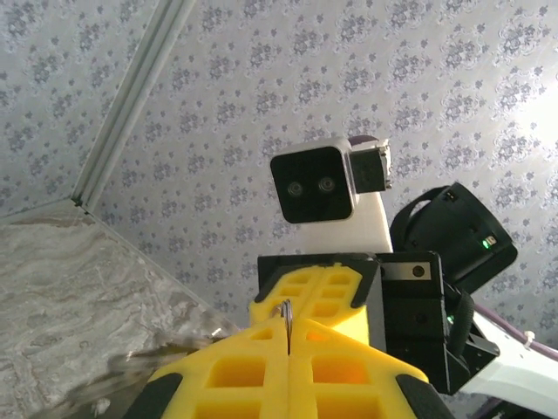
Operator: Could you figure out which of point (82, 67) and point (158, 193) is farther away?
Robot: Point (158, 193).
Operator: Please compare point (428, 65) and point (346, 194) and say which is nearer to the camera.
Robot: Point (346, 194).
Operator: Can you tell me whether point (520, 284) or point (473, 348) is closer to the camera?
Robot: Point (473, 348).
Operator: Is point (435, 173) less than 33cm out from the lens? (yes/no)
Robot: No.
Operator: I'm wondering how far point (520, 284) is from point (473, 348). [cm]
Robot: 50.0cm.
